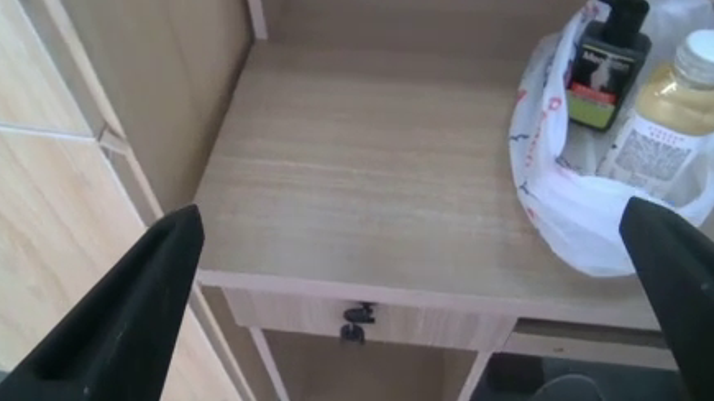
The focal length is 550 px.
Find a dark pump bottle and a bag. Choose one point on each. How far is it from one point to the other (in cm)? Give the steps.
Dark pump bottle: pixel (613, 43), depth ≈ 50.9 cm
Bag: pixel (573, 201), depth ≈ 43.0 cm
Gap across the image ≈ 16.9 cm
Depth gap = 50.9 - 43.0 = 7.9 cm
Total distance = √(gap across the image² + depth gap²) = √(16.9² + 7.9²) = 18.7 cm
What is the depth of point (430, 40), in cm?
67.6
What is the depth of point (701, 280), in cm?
10.0
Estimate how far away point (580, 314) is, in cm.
47.8
